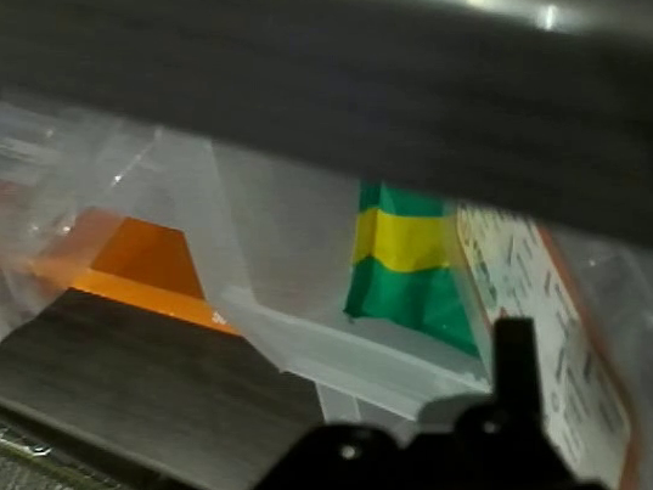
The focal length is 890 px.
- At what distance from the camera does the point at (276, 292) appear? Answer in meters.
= 0.311
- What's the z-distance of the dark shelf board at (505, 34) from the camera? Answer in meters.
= 0.058
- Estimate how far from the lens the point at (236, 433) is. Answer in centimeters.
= 49.0
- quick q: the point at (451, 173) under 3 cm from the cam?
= no
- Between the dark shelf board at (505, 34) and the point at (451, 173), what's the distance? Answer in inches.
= 0.7
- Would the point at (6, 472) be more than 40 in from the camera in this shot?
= yes
